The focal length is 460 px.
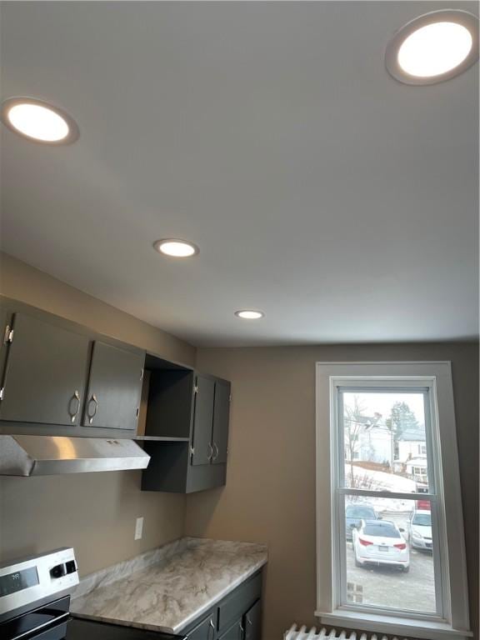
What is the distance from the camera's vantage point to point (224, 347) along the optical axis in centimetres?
373

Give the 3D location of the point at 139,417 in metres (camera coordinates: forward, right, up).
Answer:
(2.99, -0.66, -0.64)

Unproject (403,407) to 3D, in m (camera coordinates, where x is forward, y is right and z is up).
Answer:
(3.38, 1.21, -0.64)

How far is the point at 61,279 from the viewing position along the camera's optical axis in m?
2.26

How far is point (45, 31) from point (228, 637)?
2.89m

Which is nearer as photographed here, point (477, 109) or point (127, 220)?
point (477, 109)

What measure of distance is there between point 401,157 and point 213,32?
23.7 inches

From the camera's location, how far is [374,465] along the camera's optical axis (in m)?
3.34

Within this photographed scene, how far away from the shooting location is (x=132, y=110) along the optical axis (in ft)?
3.53

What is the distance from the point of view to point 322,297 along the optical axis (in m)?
2.38

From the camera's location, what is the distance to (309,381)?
137 inches

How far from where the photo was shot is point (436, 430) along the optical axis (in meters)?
3.21

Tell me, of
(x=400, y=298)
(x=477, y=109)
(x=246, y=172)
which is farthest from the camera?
(x=400, y=298)

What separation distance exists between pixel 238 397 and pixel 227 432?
291mm

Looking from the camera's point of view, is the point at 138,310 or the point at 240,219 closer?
the point at 240,219

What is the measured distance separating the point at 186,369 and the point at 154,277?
0.92 m

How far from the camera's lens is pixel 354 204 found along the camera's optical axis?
57.2 inches

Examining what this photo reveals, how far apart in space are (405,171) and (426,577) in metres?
2.92

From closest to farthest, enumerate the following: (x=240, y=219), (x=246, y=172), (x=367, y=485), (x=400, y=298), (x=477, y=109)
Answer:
(x=477, y=109), (x=246, y=172), (x=240, y=219), (x=400, y=298), (x=367, y=485)

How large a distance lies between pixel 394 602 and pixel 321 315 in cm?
205

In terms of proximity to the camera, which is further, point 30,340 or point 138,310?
point 138,310

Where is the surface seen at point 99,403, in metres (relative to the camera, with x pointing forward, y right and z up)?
(2.06, -0.63, -0.38)

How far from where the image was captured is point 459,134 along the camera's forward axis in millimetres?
1112
